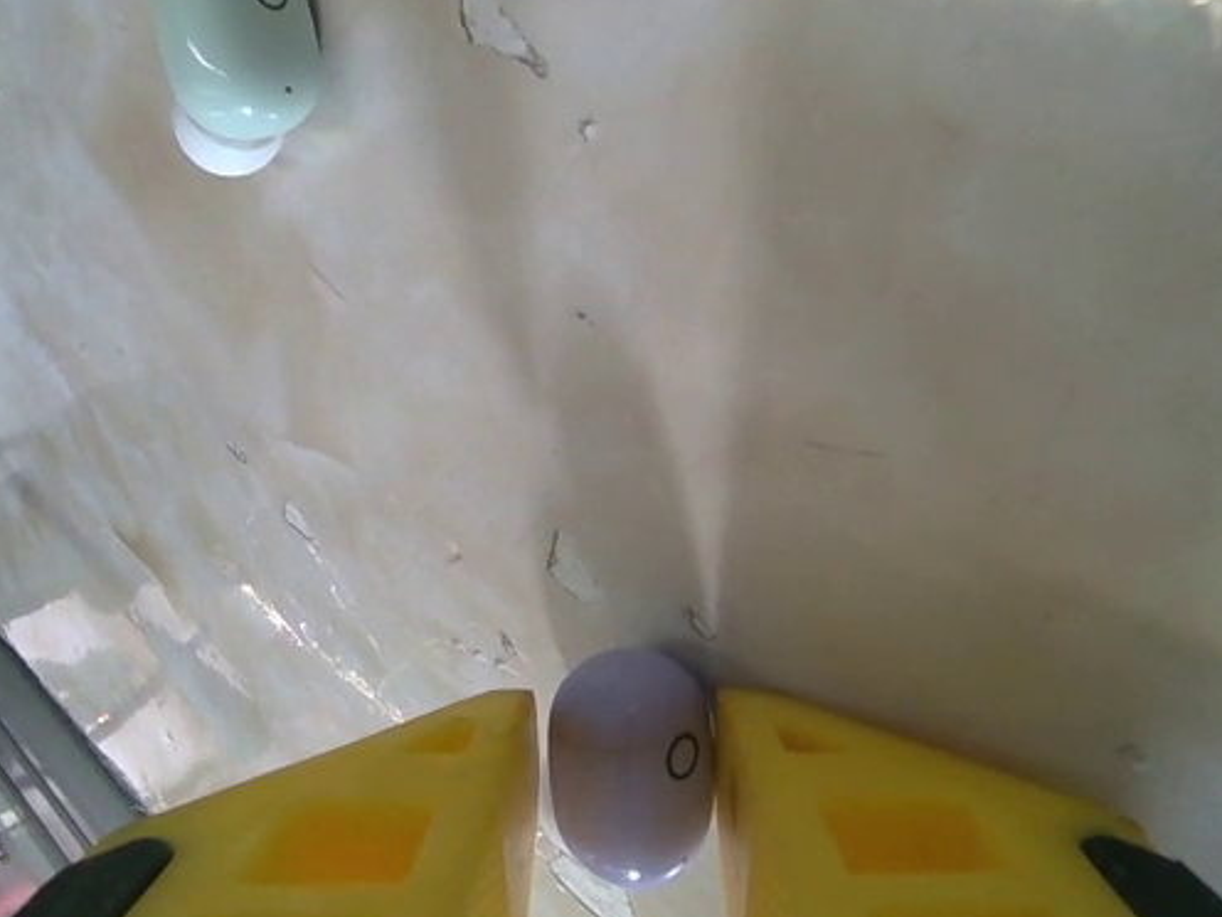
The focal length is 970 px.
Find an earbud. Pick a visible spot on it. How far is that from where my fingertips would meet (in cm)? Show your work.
Where the fingertips would meet: pixel (627, 739), depth ≈ 9.3 cm
Earbud: pixel (230, 3), depth ≈ 9.5 cm
Ahead = object depth − fingertip depth = 9.5 − 9.3 = 0.2 cm
Right of the fingertips ≈ -3.9 cm
Down from the fingertips ≈ -7.2 cm
Distance = √(ahead² + right² + down²) = √(0.2² + (-3.9)² + (-7.2)²) = 8.2 cm
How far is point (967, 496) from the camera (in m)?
0.070
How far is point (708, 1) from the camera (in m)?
0.072
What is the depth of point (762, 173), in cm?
7.4
